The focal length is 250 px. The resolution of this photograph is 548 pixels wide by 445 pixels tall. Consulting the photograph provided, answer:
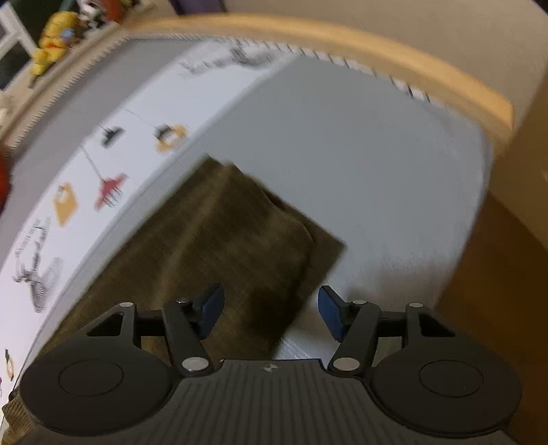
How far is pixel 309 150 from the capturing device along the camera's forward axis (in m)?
0.29

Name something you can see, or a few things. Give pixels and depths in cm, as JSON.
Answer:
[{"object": "wooden bed rail", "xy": [376, 68], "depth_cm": 32.9}, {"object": "grey bed cover", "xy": [359, 164], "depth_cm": 27.1}]

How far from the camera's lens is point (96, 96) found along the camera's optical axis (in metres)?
0.58

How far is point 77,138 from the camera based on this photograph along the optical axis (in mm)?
486

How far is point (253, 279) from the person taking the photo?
0.745ft

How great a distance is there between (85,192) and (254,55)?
0.42 meters

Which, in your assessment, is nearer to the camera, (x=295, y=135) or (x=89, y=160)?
(x=295, y=135)

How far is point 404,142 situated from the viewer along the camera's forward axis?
0.27m

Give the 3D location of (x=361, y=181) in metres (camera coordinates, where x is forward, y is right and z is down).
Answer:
(0.262, 0.097, -0.052)

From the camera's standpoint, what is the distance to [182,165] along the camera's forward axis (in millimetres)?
335

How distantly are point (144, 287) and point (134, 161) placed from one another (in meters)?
0.23

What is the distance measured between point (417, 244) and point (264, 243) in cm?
14.9

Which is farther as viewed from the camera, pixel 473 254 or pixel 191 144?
pixel 191 144

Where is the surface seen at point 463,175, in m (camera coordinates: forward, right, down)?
(0.235, 0.226, -0.065)

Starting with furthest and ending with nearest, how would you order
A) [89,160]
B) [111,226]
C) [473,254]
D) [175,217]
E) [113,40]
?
[113,40], [89,160], [111,226], [175,217], [473,254]

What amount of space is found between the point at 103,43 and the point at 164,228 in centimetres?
125.9

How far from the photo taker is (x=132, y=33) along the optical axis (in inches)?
32.54

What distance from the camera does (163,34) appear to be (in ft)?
2.20
